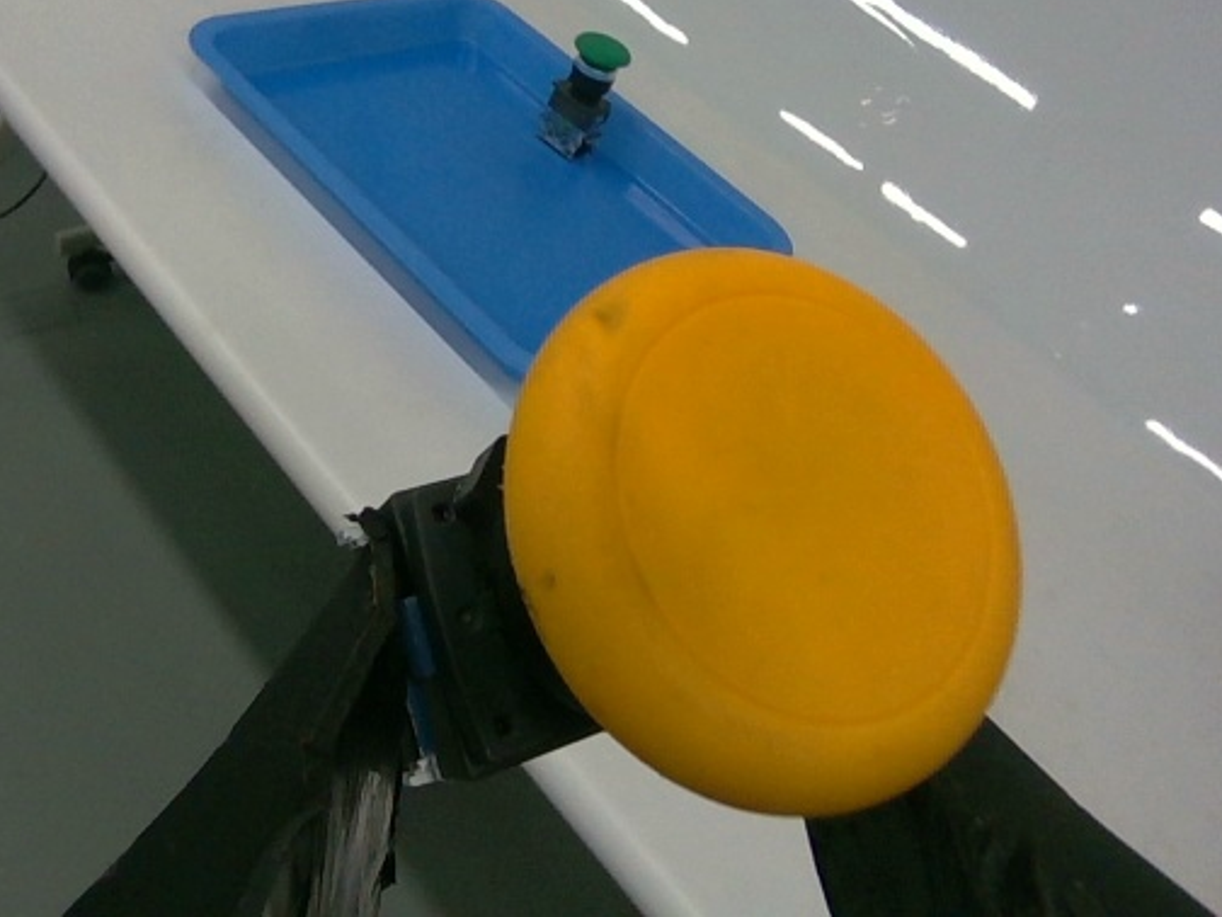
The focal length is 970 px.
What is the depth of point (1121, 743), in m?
0.45
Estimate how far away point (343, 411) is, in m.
0.44
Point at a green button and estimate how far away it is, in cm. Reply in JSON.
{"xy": [600, 49], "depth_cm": 60.8}
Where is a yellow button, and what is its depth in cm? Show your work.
Pixel: (762, 534)
Opposite edges: (631, 270), (894, 795)
Apparent span = sqrt((894 - 631)^2 + (795 - 270)^2) = 587 px
Actual span ≈ 3.9 cm
Depth = focal length * actual span / apparent span = 970 * 3.9 / 587 = 6.4 cm
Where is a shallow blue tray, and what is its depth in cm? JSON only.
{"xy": [396, 105], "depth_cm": 63.1}
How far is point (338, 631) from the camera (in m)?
0.08
